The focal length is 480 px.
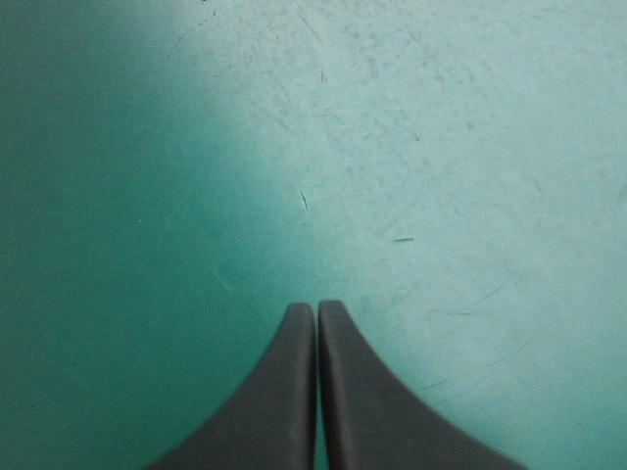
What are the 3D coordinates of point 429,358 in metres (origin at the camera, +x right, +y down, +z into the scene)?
(0.048, 0.060, 0.196)

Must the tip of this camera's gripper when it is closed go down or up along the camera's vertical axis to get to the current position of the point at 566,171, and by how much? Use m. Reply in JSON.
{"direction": "up", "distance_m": 0.048}

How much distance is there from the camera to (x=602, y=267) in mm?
199

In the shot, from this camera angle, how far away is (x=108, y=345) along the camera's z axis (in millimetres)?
210

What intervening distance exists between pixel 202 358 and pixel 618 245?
178 millimetres

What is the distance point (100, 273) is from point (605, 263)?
0.215 metres

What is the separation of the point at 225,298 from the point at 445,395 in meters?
0.098

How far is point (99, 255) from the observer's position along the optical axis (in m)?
0.220

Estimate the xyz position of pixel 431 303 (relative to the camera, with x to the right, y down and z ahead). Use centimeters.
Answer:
(5.0, 3.8, 20.1)

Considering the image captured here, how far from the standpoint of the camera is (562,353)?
197mm

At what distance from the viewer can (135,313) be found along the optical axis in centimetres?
21.2

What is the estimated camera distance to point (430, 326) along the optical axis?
199 millimetres

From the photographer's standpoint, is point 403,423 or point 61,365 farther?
point 61,365

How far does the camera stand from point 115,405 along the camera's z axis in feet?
0.669

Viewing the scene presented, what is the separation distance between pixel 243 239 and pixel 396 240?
0.067 metres

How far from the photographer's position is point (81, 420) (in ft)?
0.670

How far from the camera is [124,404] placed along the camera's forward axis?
0.668 ft

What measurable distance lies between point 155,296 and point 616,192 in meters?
0.201

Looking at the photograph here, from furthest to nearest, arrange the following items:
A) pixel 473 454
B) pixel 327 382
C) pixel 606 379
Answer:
pixel 606 379
pixel 327 382
pixel 473 454

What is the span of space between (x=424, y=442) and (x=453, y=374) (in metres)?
0.145

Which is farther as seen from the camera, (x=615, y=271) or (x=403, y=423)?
(x=615, y=271)

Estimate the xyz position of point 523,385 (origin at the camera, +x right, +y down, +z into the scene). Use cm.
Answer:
(8.5, 6.9, 19.4)

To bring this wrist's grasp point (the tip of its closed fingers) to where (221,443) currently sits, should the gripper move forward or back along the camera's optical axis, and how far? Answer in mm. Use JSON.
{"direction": "back", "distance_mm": 56}

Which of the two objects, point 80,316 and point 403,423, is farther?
point 80,316

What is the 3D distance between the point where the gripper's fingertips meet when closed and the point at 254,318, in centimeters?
9.1

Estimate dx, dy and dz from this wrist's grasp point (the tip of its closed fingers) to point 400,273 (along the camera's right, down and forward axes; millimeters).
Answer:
(37, -5, 85)

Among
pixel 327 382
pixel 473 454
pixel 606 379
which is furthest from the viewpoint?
pixel 606 379
